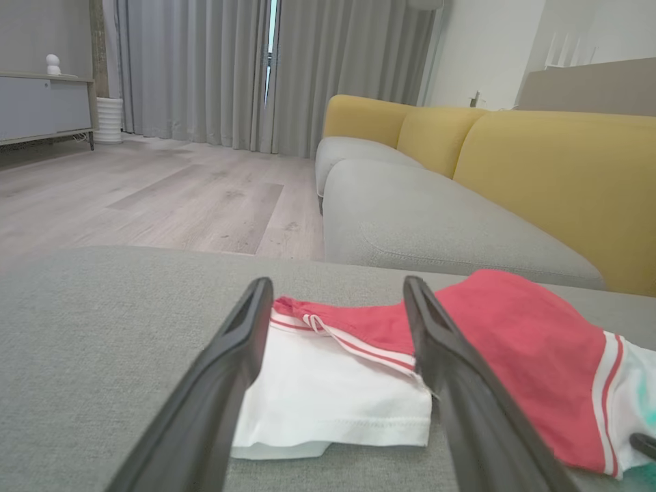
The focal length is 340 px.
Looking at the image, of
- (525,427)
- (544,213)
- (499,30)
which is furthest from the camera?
(499,30)

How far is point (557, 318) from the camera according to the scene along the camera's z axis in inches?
10.38

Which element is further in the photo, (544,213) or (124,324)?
(544,213)

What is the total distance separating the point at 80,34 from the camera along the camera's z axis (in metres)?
2.609

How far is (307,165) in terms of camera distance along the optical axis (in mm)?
3250

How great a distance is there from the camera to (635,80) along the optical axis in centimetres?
107.2

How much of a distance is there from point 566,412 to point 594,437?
0.021 meters

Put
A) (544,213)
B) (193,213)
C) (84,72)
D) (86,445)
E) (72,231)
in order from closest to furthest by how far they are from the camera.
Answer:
(86,445), (544,213), (72,231), (193,213), (84,72)

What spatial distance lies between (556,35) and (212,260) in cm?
202.8

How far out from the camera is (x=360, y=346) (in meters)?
0.257

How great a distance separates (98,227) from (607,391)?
61.18 inches

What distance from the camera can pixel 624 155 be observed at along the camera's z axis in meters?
0.747

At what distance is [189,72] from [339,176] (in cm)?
281.5

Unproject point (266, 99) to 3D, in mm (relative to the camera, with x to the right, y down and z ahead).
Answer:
(-611, -1470, 3428)

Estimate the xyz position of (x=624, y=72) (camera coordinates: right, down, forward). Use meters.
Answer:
(1.034, -0.610, 1.122)

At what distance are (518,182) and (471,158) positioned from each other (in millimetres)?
420

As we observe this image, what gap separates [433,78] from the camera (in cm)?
304.5

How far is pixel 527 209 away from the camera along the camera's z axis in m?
1.050

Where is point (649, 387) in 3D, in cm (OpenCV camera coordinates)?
(24.2, 10.6, 23.1)

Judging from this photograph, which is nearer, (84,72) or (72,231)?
(72,231)

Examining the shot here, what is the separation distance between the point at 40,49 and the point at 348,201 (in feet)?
8.990

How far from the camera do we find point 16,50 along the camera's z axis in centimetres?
211.7

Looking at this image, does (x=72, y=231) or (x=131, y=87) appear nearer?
(x=72, y=231)
